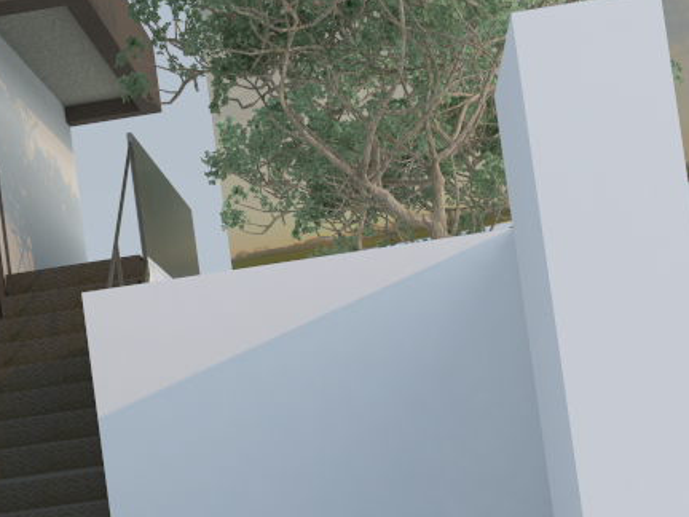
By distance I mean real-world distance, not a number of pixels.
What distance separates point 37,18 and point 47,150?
1.71 m

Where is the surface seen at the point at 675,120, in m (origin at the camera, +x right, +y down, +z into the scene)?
(1.08, -0.44, 4.75)

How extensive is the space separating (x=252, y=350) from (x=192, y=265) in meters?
5.58

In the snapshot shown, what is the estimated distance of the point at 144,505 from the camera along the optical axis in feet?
28.3

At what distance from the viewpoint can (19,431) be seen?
31.7ft

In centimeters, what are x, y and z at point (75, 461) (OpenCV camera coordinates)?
(-182, 136, 938)

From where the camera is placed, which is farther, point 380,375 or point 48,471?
point 48,471

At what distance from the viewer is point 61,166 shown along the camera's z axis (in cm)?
1429

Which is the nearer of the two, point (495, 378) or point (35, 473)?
point (495, 378)

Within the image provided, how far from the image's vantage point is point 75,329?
1075 cm

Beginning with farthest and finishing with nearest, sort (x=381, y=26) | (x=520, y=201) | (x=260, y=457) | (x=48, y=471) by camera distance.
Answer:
(x=381, y=26), (x=48, y=471), (x=260, y=457), (x=520, y=201)

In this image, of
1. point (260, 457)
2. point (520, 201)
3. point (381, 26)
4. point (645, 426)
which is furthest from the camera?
point (381, 26)

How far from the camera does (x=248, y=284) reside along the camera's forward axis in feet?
28.9

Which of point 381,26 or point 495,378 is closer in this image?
point 495,378

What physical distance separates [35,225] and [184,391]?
4.58 meters

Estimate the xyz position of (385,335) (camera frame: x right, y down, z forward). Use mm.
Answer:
(251, 478, 8725)

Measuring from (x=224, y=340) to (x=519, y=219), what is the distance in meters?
3.69

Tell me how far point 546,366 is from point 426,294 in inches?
144

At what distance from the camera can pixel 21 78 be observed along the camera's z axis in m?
13.2

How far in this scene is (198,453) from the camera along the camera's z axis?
8.66 meters

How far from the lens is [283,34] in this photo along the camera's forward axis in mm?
10888

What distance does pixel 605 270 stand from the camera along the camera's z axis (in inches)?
184

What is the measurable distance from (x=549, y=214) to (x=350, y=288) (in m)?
4.12
